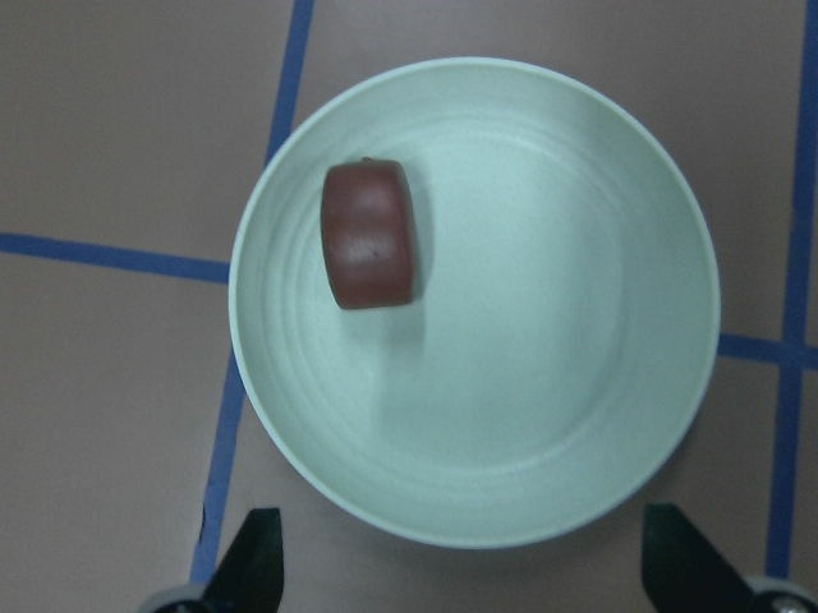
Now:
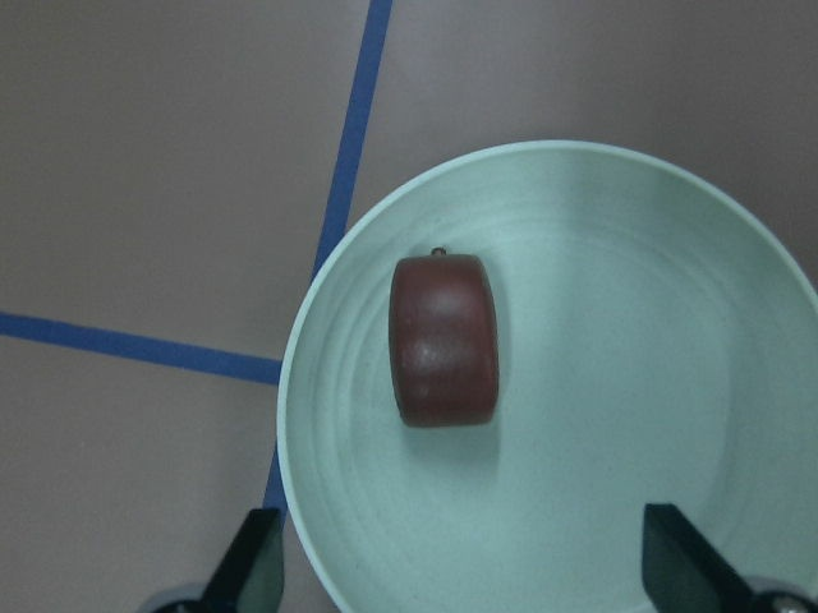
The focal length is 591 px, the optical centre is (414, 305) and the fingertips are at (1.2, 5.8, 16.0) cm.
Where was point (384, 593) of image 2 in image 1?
[326, 449]
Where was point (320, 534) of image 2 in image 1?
[270, 403]
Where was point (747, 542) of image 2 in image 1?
[634, 400]
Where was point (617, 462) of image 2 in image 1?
[525, 338]
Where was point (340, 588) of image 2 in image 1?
[289, 444]
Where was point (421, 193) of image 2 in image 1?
[347, 109]
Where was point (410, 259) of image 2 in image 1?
[338, 165]
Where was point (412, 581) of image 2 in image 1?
[351, 441]
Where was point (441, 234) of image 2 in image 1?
[370, 146]
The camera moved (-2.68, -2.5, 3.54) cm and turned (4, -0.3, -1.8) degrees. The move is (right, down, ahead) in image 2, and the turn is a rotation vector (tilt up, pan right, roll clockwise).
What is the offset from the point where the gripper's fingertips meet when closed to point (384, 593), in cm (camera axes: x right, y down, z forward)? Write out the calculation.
In image 1: (326, 449)
Lens distortion: small
With the camera's turn undone = (326, 449) rotated by (-4, 0.3, 1.8) degrees = (322, 491)
Disparity in y = 491 - 593 = -102 px
Pixels from centre = 491 - 305 = 186 px
Depth = (focal length * move down - pixels from centre * move ahead) / disparity = (591 * (-2.5) - 186 * 3.54) / (-102) = (-1477.5 - 658.44) / (-102) = -2135.94 / (-102) = 20.9 cm
Right of the camera = (x - centre x) * depth / focal length = (384 - 414) * 20.9 / 591 = -1.1 cm
Down from the camera = (y - centre y) * depth / focal length = (593 - 305) * 20.9 / 591 = 10.2 cm
Offset = (right, down, depth) - fingertips = (-1.1, 10.2, 20.9) - (1.2, 5.8, 16.0) = (-2.3, 4.4, 4.9) cm
Would the fingertips close on that exact spot? no
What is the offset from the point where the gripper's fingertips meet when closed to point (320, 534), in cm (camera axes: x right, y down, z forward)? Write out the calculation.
In image 1: (270, 403)
Lens distortion: small
With the camera's turn undone = (270, 403) rotated by (-4, 0.3, 1.8) degrees = (268, 441)
Disparity in y = 441 - 534 = -93 px
Pixels from centre = 441 - 305 = 136 px
Depth = (focal length * move down - pixels from centre * move ahead) / disparity = (591 * (-2.5) - 136 * 3.54) / (-93) = (-1477.5 - 481.44) / (-93) = -1958.94 / (-93) = 21.1 cm
Right of the camera = (x - centre x) * depth / focal length = (320 - 414) * 21.1 / 591 = -3.4 cm
Down from the camera = (y - centre y) * depth / focal length = (534 - 305) * 21.1 / 591 = 8.2 cm
Offset = (right, down, depth) - fingertips = (-3.4, 8.2, 21.1) - (1.2, 5.8, 16.0) = (-4.6, 2.4, 5.1) cm
Would the fingertips close on that exact spot? no
